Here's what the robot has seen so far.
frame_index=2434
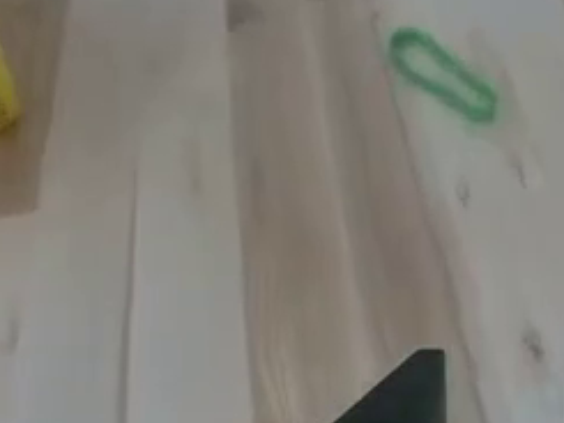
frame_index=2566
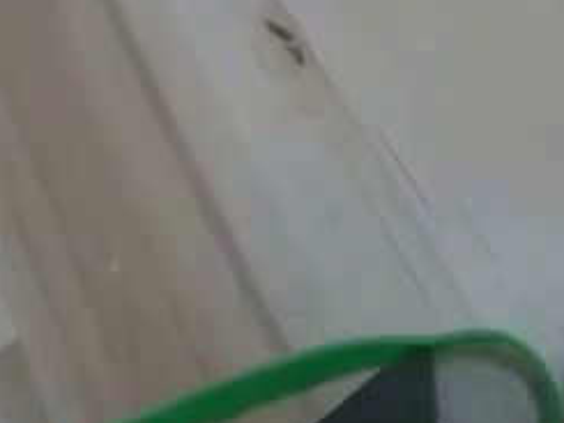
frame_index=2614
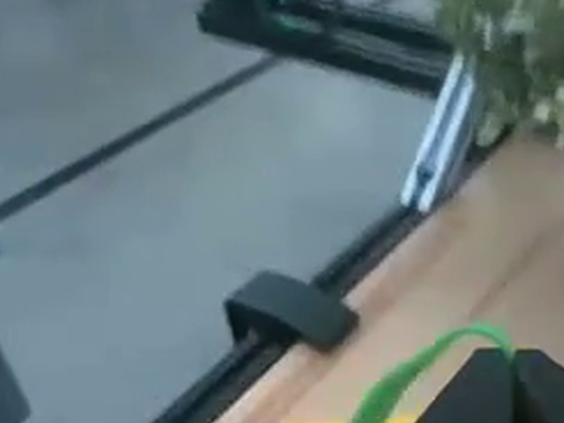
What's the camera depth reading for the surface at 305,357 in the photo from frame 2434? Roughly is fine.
~27 centimetres.
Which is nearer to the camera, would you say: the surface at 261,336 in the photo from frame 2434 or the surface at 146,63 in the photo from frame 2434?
The surface at 261,336 in the photo from frame 2434.
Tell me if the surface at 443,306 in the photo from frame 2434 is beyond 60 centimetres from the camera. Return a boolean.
False
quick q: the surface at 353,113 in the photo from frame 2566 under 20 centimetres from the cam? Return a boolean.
True
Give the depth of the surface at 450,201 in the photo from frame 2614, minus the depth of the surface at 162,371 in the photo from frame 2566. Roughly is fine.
29 centimetres.
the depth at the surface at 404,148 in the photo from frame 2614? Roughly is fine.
~197 centimetres.
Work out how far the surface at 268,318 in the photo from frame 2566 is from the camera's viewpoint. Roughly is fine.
~11 centimetres.
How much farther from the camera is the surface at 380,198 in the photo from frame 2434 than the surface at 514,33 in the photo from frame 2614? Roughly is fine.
6 centimetres.
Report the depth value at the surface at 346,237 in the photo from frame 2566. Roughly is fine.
~12 centimetres.
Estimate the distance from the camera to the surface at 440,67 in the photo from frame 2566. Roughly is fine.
~12 centimetres.
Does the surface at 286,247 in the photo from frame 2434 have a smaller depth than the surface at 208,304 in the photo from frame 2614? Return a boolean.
True
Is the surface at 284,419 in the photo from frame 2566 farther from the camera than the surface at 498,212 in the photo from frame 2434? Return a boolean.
False
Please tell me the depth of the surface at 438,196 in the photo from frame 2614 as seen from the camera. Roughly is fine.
~40 centimetres.
